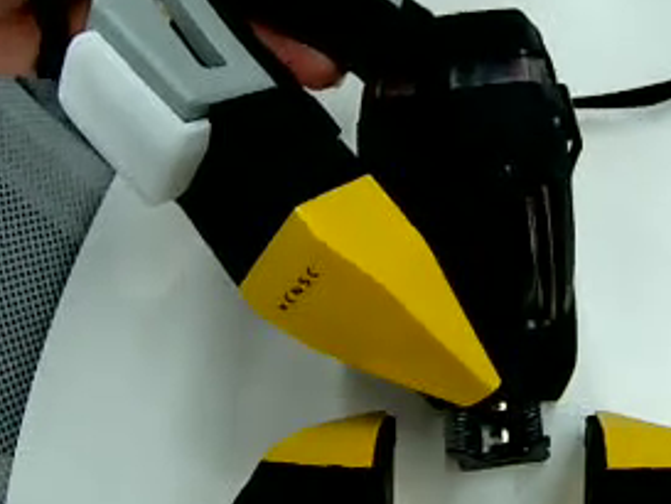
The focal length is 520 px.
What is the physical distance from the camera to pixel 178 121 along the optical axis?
0.08 meters

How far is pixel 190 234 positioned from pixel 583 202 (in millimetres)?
161

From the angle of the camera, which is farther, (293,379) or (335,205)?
(293,379)

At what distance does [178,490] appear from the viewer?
0.16 m

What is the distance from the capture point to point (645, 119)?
0.18 meters

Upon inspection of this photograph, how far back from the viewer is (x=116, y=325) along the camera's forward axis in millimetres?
207

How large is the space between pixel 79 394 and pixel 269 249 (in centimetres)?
15.5

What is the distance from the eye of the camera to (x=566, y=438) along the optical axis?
128 mm

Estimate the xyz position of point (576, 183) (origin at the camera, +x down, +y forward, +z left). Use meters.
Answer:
(-0.024, 0.172, -0.086)

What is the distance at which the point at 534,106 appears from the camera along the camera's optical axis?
88mm

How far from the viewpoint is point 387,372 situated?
97mm

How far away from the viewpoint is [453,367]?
93 mm

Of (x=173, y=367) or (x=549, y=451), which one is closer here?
(x=549, y=451)

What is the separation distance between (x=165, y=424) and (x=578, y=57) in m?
0.23

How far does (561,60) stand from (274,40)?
140mm

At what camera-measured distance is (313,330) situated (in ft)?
0.31

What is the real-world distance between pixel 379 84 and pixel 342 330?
5.3cm

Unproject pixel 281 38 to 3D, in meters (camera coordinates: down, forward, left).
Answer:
(-0.063, 0.149, 0.019)

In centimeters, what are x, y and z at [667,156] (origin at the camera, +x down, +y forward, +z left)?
(-3.4, 16.4, -12.3)

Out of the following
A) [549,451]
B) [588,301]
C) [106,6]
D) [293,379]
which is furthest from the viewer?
[293,379]

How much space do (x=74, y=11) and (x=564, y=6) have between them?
24.3 centimetres

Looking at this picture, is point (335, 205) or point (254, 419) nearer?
point (335, 205)

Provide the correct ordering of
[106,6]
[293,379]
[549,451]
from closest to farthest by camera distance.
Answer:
[106,6] → [549,451] → [293,379]
